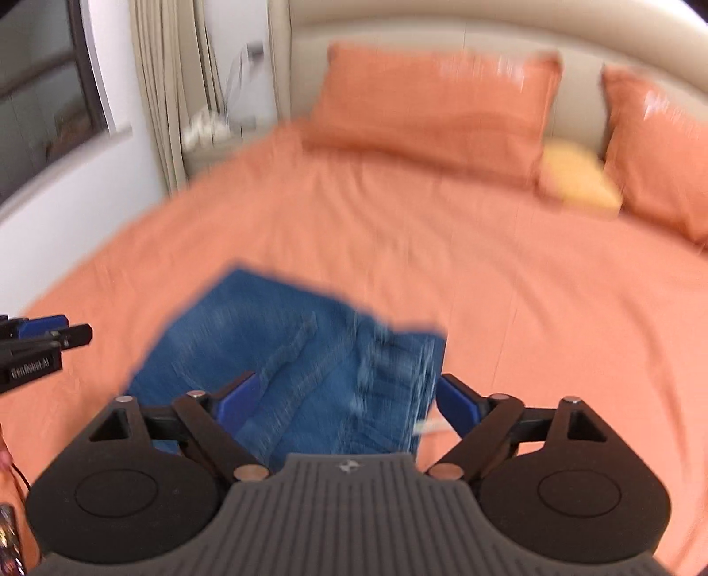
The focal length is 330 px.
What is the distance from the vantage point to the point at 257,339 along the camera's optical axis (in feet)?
1.16

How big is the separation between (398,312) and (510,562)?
387 mm

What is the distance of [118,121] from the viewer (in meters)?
0.96

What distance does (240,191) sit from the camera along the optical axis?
719 mm

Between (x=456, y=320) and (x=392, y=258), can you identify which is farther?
(x=392, y=258)

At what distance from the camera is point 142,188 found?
1206mm

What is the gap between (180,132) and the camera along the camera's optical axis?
44.91 inches

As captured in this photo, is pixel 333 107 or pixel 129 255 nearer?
pixel 129 255

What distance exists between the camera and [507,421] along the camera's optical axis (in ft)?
0.25

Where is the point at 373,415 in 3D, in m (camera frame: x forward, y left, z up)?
(0.272, -0.018, -0.095)

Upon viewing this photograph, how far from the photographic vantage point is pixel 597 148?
2.070 ft

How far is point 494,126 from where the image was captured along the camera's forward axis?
580 millimetres

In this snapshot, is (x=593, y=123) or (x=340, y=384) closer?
(x=340, y=384)

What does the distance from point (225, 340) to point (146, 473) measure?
32.3cm

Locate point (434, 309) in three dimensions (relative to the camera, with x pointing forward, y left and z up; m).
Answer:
(0.415, -0.104, -0.007)

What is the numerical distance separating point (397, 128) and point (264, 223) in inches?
14.78

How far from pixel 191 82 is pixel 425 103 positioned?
1.12m

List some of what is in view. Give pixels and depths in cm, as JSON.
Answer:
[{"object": "jeans", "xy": [302, 355], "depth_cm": 32.7}]
